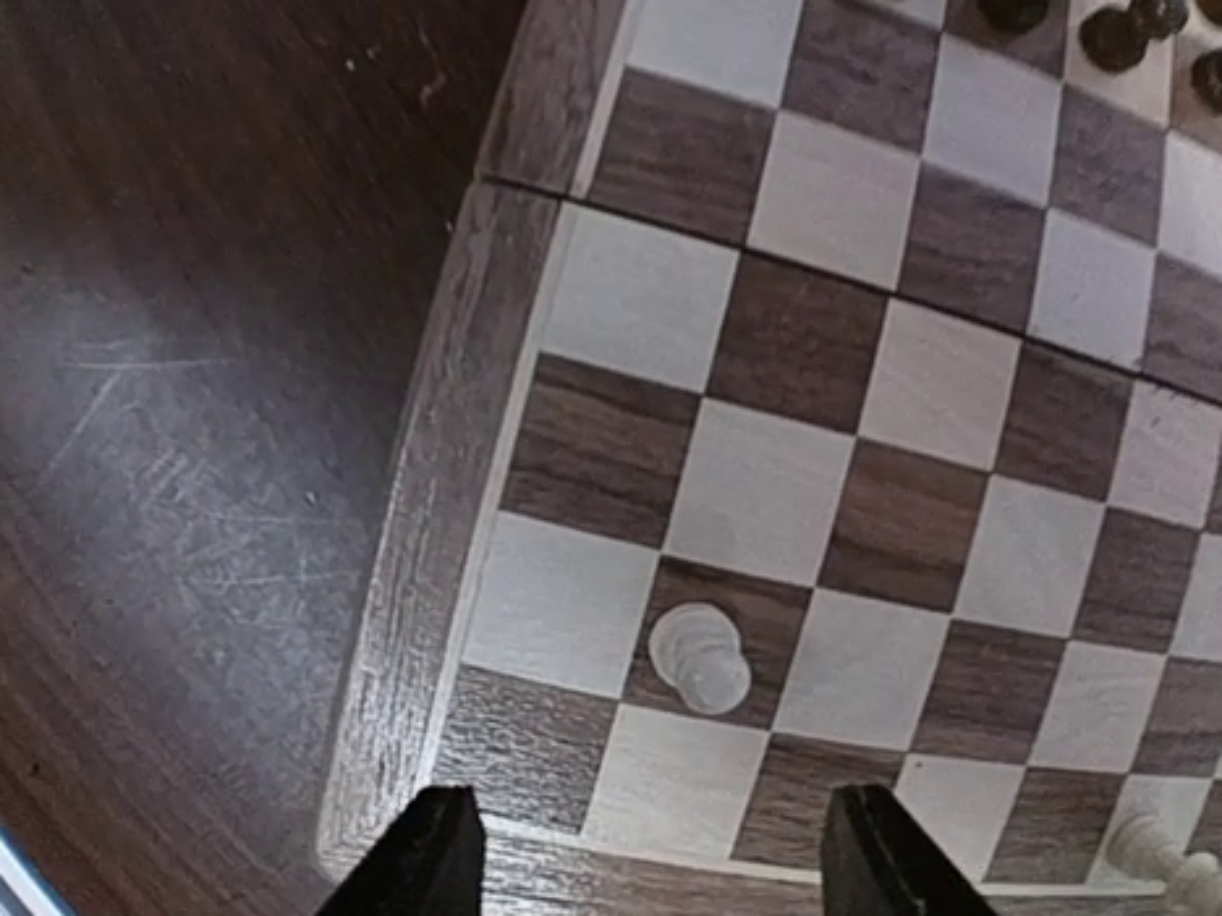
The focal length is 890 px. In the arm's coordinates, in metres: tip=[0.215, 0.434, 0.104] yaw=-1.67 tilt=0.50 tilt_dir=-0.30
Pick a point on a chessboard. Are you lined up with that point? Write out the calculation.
Chessboard: at (443, 524)
Going straight down, the gripper lands at: (613, 680)
Gap right in the image ≈ -0.030 m
Gap up in the image ≈ 0.030 m
Image right, in the arm's axes = (cos(yaw), sin(yaw)) = (cos(-1.67), sin(-1.67)) = (-0.099, -0.995)
Image up, in the arm's axes = (-sin(yaw), cos(yaw)) = (0.995, -0.099)
Move = gap right × image right + gap up × image up = -0.030 × (-0.099, -0.995) + 0.030 × (0.995, -0.099) = (0.033, 0.027) m
New position = tip + move = (0.215, 0.434) + (0.033, 0.027) = (0.248, 0.461) m
Distance to move = √(0.033² + 0.027²) = 0.043 m
Lined up (within 0.02 m)? 0.043 ≥ 0.02, so no
